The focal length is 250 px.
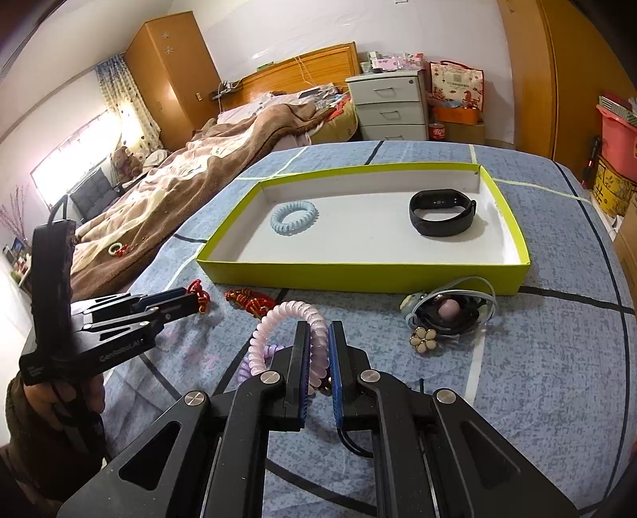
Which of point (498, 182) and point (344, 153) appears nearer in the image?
point (498, 182)

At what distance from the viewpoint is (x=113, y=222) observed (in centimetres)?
75.7

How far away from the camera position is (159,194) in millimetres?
737

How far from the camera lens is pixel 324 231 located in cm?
24.0

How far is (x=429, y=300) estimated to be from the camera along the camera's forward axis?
0.140m

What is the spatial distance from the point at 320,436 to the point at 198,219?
35.4 cm

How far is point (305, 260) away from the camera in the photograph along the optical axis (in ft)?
0.714

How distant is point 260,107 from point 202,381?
1814mm

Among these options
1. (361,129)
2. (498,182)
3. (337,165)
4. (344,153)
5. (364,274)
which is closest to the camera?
(364,274)

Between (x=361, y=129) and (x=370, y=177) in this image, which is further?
(x=361, y=129)

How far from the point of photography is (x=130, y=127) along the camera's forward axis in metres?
1.703

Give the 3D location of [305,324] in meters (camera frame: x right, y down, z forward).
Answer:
(-0.005, 0.027, 0.113)

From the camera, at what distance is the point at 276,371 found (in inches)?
3.11

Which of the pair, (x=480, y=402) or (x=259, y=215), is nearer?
(x=480, y=402)

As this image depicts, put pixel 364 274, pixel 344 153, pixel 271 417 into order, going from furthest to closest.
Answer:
pixel 344 153 → pixel 364 274 → pixel 271 417

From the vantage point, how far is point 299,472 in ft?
0.334

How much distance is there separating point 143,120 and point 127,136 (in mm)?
239

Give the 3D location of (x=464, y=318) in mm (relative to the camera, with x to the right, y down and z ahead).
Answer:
(92, 32, 130)

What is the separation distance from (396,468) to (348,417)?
2.4cm

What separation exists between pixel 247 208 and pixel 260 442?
0.272 metres

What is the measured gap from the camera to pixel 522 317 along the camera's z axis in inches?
4.77

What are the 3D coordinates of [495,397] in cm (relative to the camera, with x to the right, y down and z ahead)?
(10.3, 7.5, 9.8)

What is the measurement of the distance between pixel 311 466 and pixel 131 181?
2620mm
